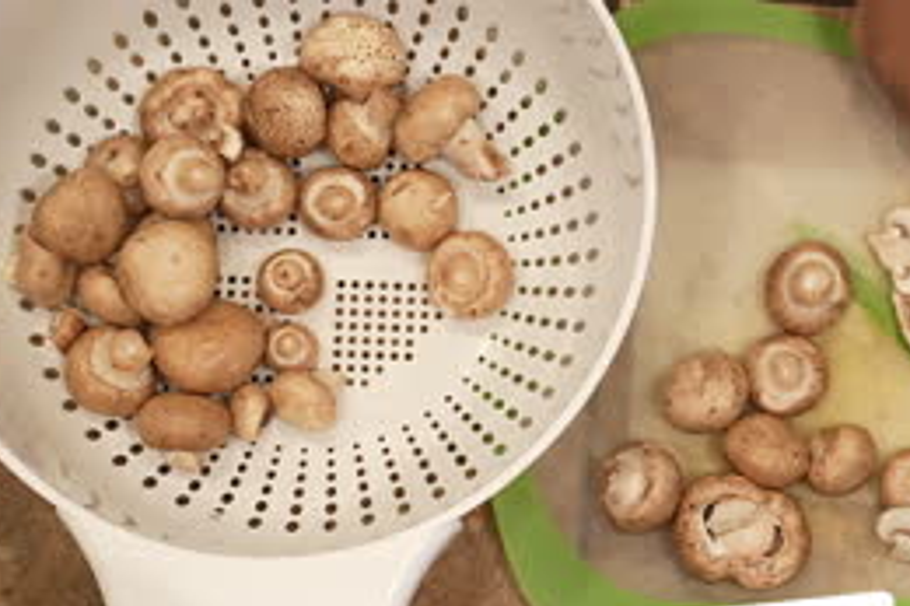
- Compute the norm of the vector from the colander handle located at (x=257, y=597) to the whole mushroom located at (x=740, y=534). Use centimetres. Return JSON.
- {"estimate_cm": 18.6}
- Compute the norm of the vector from point (x=747, y=278) to point (x=526, y=274). Use centimetres. Return JSON.
- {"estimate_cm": 9.0}
- Compute the norm of the vector from point (x=313, y=204) to point (x=810, y=12). Use centimetres. Return JSON.
- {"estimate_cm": 21.3}
- What's the depth of the colander handle located at (x=257, y=597) in this frame, in centimetres? Return JSON.
- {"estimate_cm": 83.4}
- distance from camera to point (x=810, y=12), in centimetres? Return JSON.
- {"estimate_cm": 96.1}
